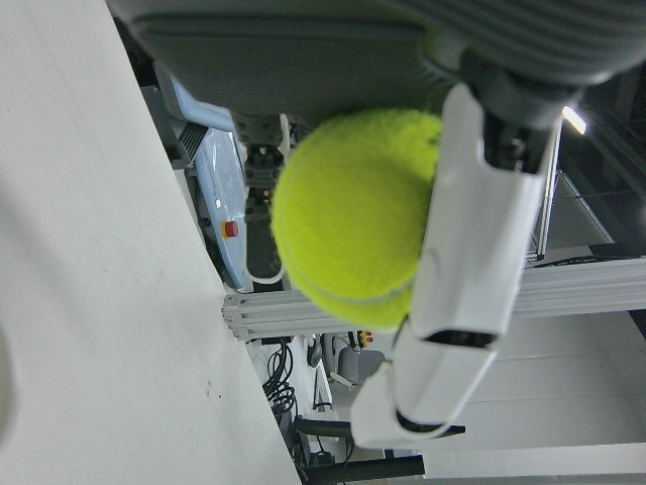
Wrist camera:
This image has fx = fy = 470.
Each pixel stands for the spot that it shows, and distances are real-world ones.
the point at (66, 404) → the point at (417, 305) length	35.9cm.
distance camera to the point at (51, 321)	34.8cm.
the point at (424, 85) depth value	8.7cm.
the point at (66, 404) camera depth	35.4cm.
